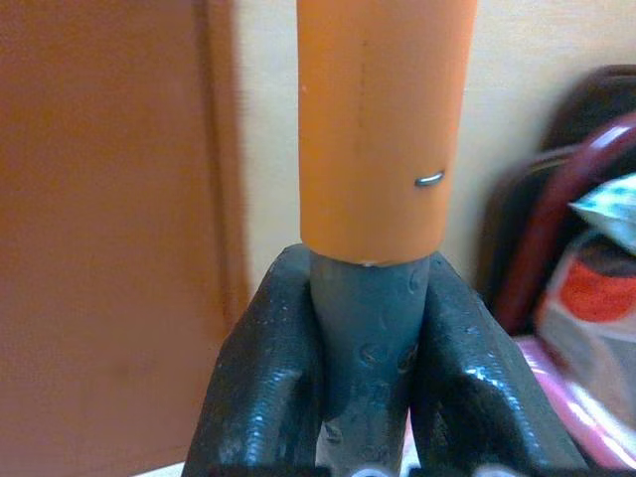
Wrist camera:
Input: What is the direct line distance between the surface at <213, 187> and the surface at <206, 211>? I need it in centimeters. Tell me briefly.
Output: The surface at <213, 187> and the surface at <206, 211> are 4.0 cm apart.
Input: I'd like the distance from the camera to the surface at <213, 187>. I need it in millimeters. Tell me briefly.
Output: The depth of the surface at <213, 187> is 571 mm.
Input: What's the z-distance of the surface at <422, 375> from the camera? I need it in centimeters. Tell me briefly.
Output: Relative to the camera, the surface at <422, 375> sits at a depth of 7.0 cm.
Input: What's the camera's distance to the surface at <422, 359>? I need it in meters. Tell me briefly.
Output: The camera sees the surface at <422, 359> at a depth of 0.069 m.
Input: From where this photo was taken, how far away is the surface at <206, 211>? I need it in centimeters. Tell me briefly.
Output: Looking through the camera, the surface at <206, 211> is about 58.8 cm away.
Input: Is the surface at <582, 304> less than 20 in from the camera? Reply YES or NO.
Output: NO
